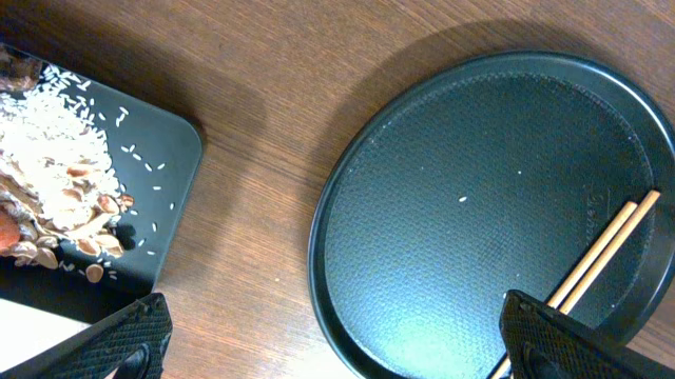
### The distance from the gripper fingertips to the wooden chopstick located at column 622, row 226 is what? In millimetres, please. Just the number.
377

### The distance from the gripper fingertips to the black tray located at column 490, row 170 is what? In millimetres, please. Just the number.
267

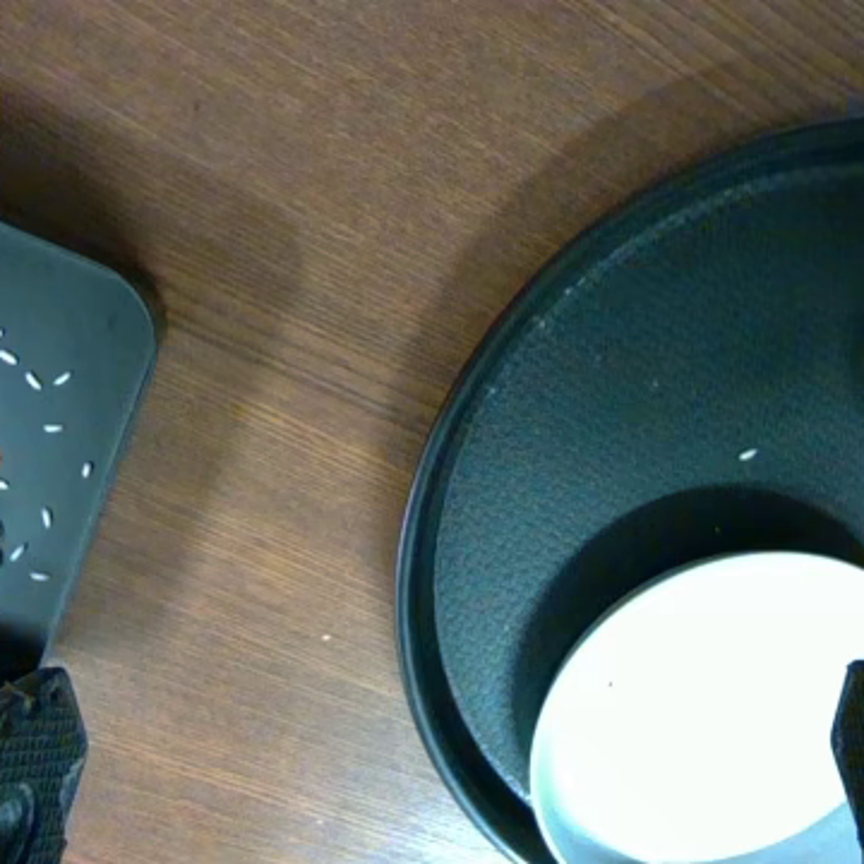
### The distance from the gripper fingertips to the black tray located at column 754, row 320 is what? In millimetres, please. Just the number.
252

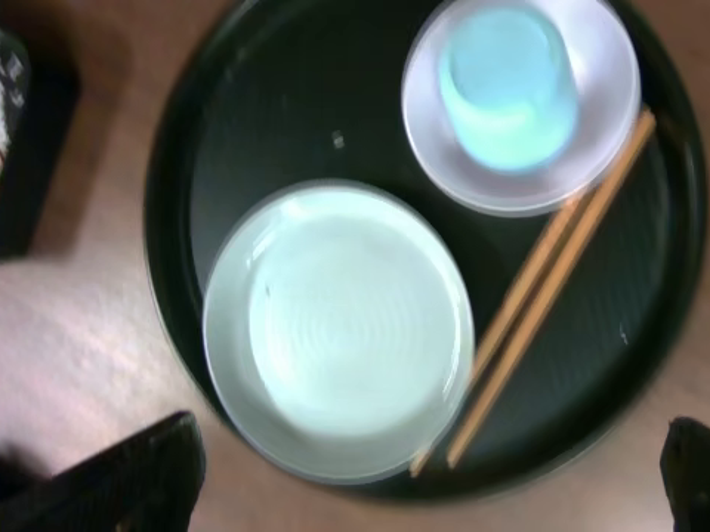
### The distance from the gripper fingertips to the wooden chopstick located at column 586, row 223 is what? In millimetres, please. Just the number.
220

